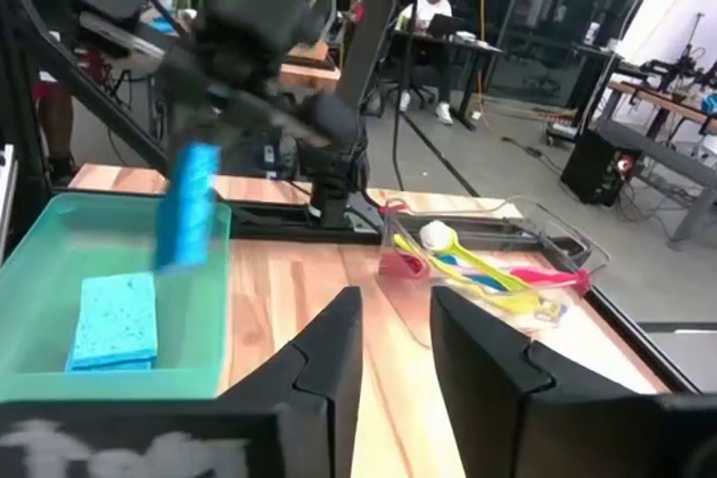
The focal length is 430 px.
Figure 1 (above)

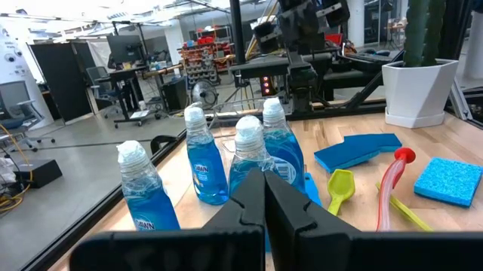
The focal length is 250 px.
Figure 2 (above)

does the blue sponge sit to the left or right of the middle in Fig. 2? right
